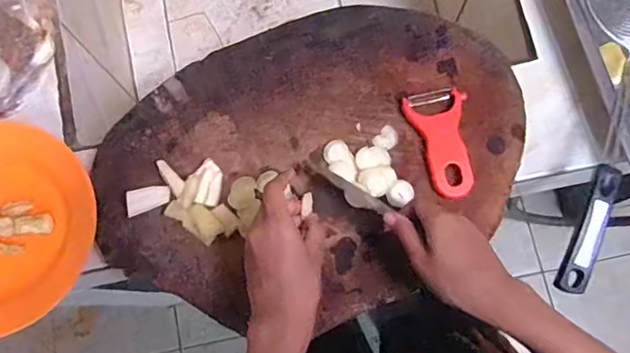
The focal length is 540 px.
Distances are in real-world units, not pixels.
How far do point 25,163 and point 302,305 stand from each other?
1.095 feet

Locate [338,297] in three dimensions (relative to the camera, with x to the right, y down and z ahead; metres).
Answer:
(0.022, 0.115, 0.514)

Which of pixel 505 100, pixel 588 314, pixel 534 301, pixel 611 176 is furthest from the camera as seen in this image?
pixel 588 314

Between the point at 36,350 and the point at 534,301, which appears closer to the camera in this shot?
the point at 534,301

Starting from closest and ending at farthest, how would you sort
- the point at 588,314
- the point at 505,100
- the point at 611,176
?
1. the point at 611,176
2. the point at 505,100
3. the point at 588,314

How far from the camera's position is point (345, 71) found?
0.572 m

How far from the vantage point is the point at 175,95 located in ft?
1.874

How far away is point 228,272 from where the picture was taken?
52.7 cm

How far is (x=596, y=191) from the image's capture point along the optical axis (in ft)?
1.659

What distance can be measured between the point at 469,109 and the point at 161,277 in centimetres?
35.3

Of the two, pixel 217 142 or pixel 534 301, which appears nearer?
pixel 534 301

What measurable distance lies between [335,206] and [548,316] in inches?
8.62

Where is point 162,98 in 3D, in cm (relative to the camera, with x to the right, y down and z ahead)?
(-16.1, -8.3, 56.9)

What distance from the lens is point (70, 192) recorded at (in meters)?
0.551

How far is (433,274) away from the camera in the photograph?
432 mm

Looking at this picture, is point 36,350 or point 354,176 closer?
point 354,176

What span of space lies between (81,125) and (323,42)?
28.9 cm

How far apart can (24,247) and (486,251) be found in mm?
446

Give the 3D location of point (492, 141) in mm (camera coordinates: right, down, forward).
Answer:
(181, -36, 549)

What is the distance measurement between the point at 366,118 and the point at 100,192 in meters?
0.279

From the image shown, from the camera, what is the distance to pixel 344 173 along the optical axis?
1.762 ft

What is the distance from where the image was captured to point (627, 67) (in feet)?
1.812

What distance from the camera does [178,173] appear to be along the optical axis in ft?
1.767
